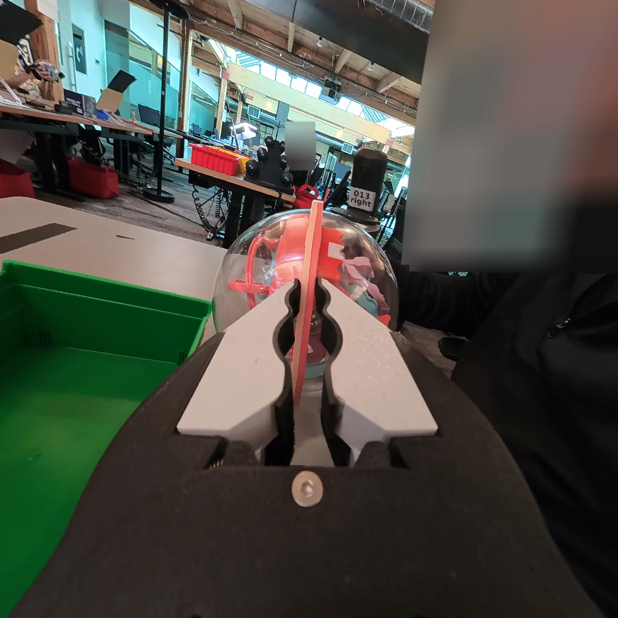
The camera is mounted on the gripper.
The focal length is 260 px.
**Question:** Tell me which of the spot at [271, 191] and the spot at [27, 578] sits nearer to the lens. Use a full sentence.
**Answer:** Of the spot at [271, 191] and the spot at [27, 578], the lower depth value goes to the spot at [27, 578].

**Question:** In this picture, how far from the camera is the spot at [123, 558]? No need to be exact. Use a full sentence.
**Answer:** From the viewpoint of this photo, the spot at [123, 558] is 4 cm away.

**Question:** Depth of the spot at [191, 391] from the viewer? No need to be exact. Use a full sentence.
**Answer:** The estimated depth of the spot at [191, 391] from the camera is 7 cm.

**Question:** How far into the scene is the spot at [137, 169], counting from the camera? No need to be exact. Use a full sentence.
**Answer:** The scene depth at the spot at [137, 169] is 386 cm.

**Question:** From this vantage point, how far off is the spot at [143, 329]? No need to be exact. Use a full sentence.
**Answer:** The scene depth at the spot at [143, 329] is 32 cm.

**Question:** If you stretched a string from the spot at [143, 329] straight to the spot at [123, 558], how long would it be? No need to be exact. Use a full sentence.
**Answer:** The distance separating the spot at [143, 329] and the spot at [123, 558] is roughly 33 cm.

